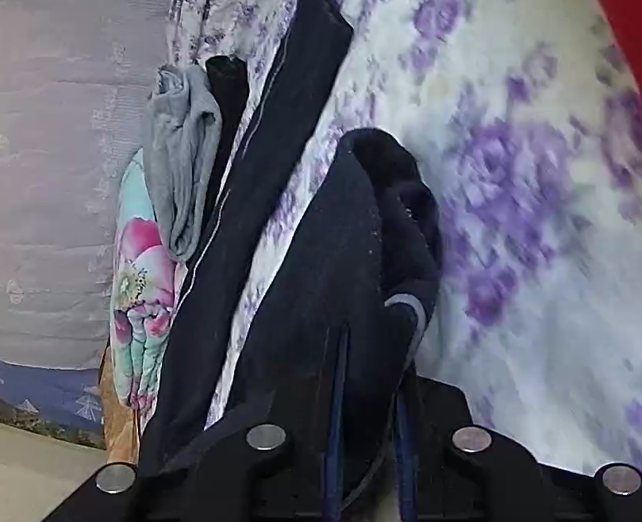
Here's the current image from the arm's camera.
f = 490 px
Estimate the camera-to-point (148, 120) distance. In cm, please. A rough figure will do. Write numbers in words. Sixty-eight centimetres.
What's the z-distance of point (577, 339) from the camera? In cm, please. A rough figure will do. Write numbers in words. Ten centimetres.
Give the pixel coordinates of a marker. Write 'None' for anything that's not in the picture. None
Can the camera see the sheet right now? Yes.
